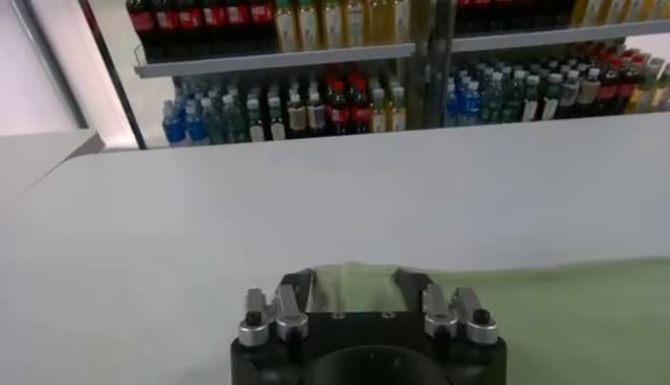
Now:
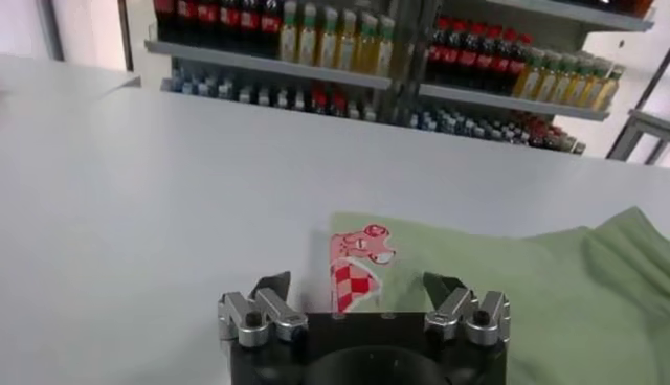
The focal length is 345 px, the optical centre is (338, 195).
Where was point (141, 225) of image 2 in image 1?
out of view
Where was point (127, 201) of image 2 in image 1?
out of view
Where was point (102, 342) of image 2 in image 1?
out of view
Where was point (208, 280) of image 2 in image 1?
out of view
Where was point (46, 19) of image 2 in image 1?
[47, 65]
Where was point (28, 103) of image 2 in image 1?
out of view
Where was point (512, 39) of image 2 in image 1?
out of view
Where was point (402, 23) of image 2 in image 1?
out of view
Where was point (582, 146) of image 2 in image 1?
out of view
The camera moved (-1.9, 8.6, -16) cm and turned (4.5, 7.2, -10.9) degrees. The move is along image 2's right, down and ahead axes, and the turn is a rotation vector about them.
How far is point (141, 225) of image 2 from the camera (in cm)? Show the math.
In image 1: out of view, so can't triangulate
Depth by eye ~ 26.3 cm
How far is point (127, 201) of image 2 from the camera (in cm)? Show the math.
In image 1: out of view, so can't triangulate
Depth by eye ~ 28.4 cm
